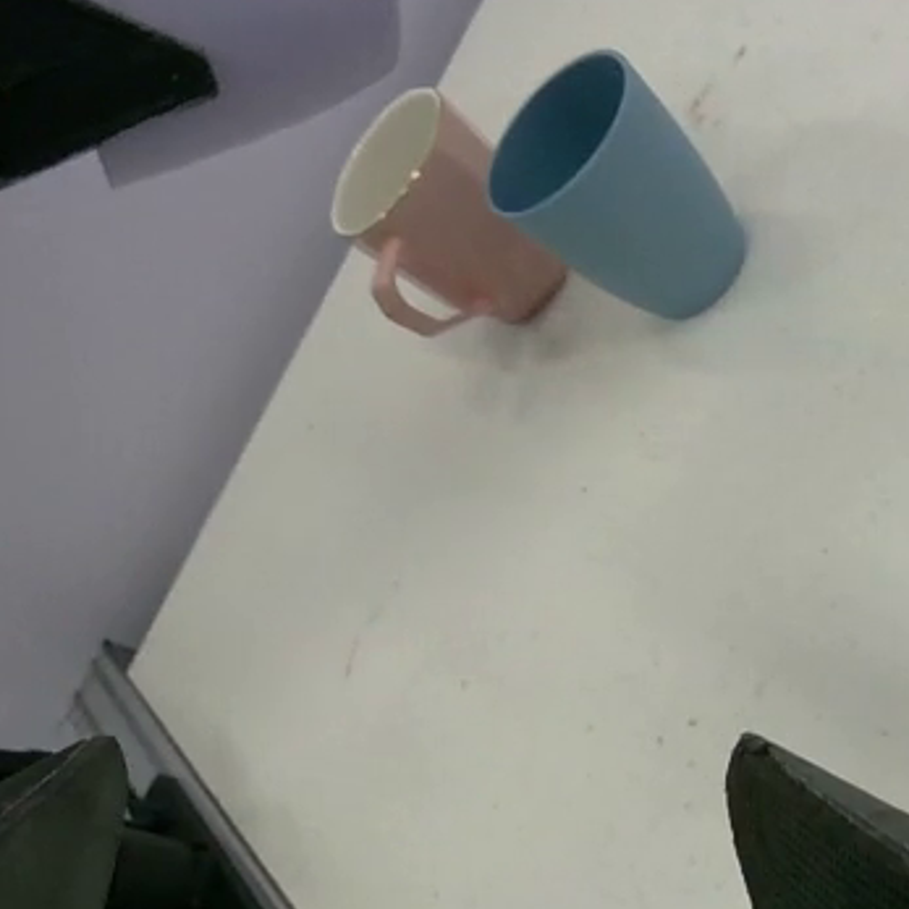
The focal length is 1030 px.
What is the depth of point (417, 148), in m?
0.525
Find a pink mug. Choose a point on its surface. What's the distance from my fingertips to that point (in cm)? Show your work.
Where the fingertips would meet: pixel (419, 729), depth: about 14.9 cm
Pink mug: pixel (412, 203), depth: about 48.7 cm
Ahead = object depth - fingertip depth = 48.7 - 14.9 = 33.8 cm
Right of the fingertips: about -0.7 cm
Down from the fingertips: about -20.9 cm
Total distance = sqrt(ahead^2 + right^2 + down^2) = sqrt(33.8^2 + (-0.7)^2 + (-20.9)^2) = 39.7 cm
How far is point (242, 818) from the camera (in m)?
0.603
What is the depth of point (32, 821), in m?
0.115
